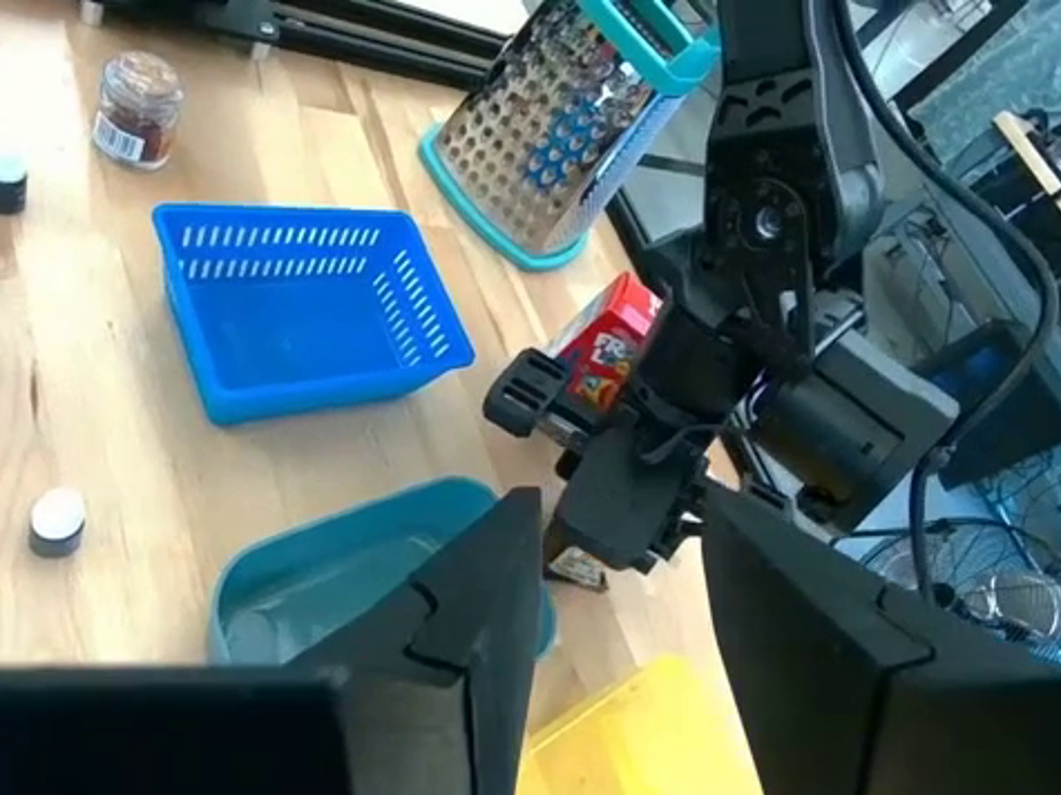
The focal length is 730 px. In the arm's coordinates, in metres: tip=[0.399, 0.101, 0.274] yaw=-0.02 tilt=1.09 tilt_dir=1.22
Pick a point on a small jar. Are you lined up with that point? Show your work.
Small jar: at (141, 90)
Spot straight below the gripper: (224, 781)
Gap right in the image ≈ -0.141 m
Gap up in the image ≈ 0.317 m
Image right, in the arm's axes = (cos(yaw), sin(yaw)) = (cos(-0.02), sin(-0.02)) = (1.000, -0.020)
Image up, in the arm's axes = (-sin(yaw), cos(yaw)) = (0.020, 1.000)
Move = gap right × image right + gap up × image up = -0.141 × (1.000, -0.020) + 0.317 × (0.020, 1.000) = (-0.135, 0.320) m
Target = tip + move = (0.399, 0.101) + (-0.135, 0.320) = (0.264, 0.421) m
Distance to move = √((-0.135)² + 0.320²) = 0.347 m
Lined up (within 0.02 m)? 0.347 ≥ 0.02, so no
